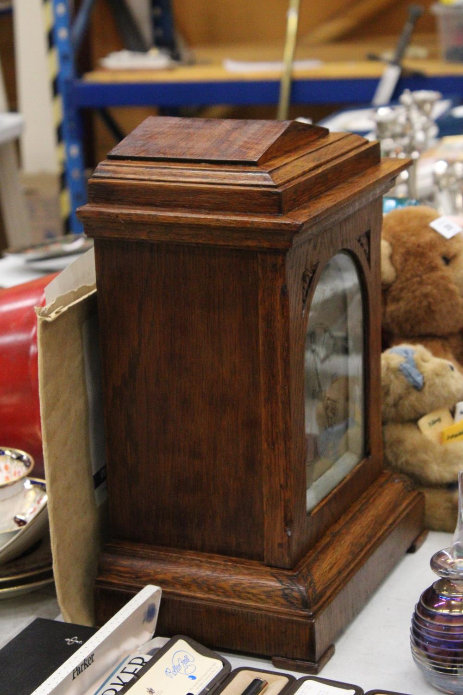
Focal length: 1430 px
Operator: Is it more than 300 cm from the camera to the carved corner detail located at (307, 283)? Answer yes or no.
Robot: no
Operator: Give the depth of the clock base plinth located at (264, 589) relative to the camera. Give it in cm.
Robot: 108.7 cm
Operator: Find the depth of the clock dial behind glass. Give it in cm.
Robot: 117.4 cm
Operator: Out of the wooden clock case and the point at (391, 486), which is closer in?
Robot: the wooden clock case
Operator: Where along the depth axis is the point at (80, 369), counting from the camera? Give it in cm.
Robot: 113.7 cm
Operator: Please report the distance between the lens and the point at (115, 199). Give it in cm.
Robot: 107.8 cm
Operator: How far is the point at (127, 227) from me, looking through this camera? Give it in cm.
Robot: 107.5 cm
